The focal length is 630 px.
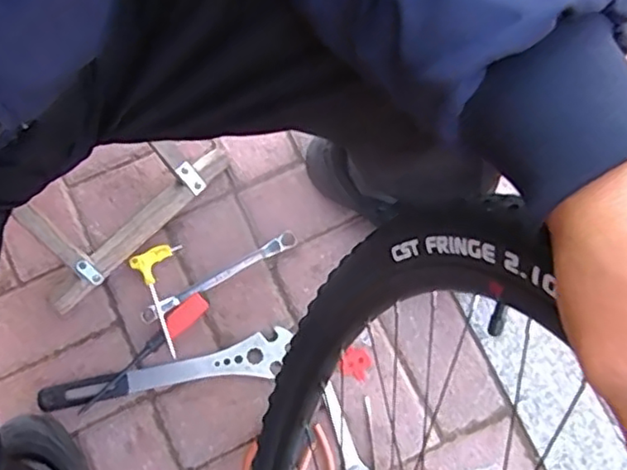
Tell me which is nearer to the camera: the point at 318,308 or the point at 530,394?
the point at 318,308

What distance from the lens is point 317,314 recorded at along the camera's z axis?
621 millimetres

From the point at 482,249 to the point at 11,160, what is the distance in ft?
0.992

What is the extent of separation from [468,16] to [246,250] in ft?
1.993

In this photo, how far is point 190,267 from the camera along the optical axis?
2.662 ft

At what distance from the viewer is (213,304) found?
2.624 feet

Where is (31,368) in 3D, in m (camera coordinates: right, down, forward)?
(-0.349, 0.165, 0.777)

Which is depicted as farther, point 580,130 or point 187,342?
point 187,342

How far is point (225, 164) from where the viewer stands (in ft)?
2.717

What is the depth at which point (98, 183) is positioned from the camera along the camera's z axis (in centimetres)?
83.5

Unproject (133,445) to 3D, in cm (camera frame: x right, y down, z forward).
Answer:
(-21.8, 25.5, 75.9)

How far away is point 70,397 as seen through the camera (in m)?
0.762

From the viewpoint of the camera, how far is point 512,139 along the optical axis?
0.244 metres

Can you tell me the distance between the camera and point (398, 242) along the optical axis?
0.477m

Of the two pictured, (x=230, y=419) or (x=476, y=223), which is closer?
(x=476, y=223)

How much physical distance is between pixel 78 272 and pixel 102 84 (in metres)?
0.375

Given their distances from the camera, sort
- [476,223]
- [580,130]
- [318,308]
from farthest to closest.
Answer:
[318,308] → [476,223] → [580,130]

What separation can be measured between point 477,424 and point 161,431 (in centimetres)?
38.7

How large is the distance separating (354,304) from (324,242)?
10.39 inches

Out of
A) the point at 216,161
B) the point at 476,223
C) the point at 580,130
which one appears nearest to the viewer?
the point at 580,130

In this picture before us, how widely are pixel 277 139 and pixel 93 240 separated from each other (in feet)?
0.904

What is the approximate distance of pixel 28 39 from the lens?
24.2 cm

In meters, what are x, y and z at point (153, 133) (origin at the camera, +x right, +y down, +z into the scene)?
(-0.128, -0.081, 0.502)
